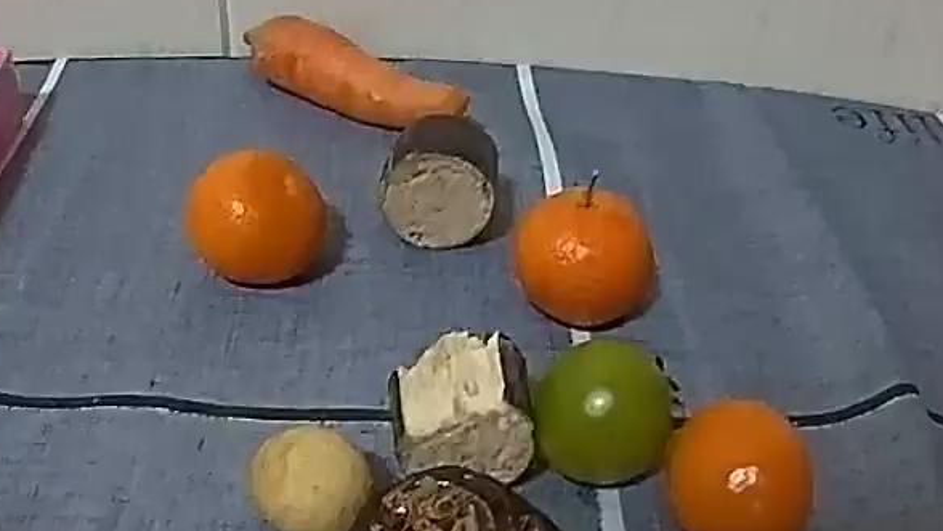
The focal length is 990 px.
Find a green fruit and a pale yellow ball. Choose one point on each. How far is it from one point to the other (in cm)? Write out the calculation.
Green fruit: pixel (605, 411), depth: about 21.4 cm
Pale yellow ball: pixel (308, 482), depth: about 20.8 cm
Gap in the image plane: about 6.7 cm
Depth gap = 21.4 - 20.8 = 0.6 cm
Straight-line distance = sqrt(gap in the image plane^2 + depth gap^2) = sqrt(6.7^2 + 0.6^2) = 6.7 cm
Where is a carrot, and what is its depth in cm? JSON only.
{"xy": [355, 81], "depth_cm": 35.2}
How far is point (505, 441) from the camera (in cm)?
21.7
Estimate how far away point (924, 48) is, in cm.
37.5
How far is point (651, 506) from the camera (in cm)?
22.7
